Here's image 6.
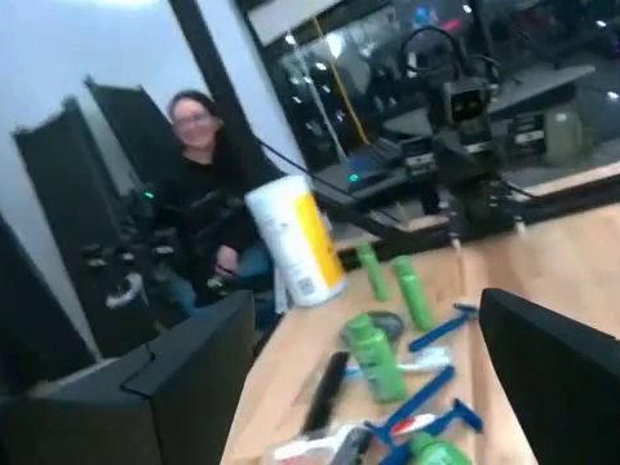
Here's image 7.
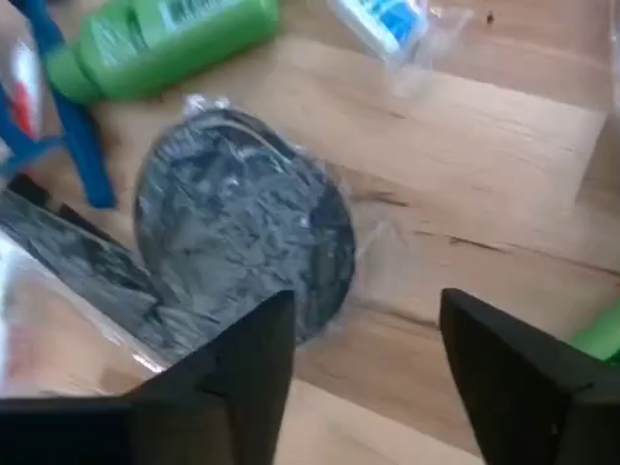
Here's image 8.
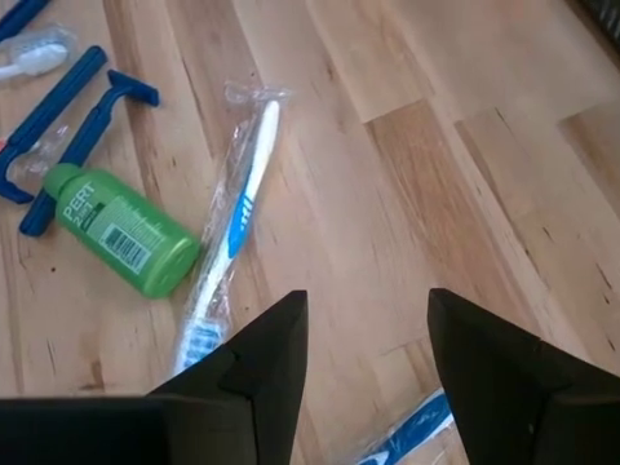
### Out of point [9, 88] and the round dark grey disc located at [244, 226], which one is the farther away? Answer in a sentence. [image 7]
It would be point [9, 88].

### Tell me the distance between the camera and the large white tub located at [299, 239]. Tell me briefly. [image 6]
Somewhere near 0.70m.

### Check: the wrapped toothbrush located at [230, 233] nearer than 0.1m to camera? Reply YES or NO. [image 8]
NO.

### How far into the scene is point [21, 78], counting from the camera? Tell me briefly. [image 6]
About 2.33m from the camera.

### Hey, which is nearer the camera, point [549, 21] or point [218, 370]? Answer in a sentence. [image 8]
Point [218, 370] is nearer.

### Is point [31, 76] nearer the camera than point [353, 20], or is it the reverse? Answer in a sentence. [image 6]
Point [31, 76] is closest.

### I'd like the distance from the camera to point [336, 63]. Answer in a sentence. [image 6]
Point [336, 63] sits about 3.33m away.

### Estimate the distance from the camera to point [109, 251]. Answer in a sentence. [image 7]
It's roughly 0.19m from the lens.

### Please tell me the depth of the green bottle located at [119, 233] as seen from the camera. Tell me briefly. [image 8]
About 0.22m.

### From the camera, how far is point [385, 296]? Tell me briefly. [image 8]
0.20m or so.

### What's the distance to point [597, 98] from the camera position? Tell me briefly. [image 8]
0.21m.

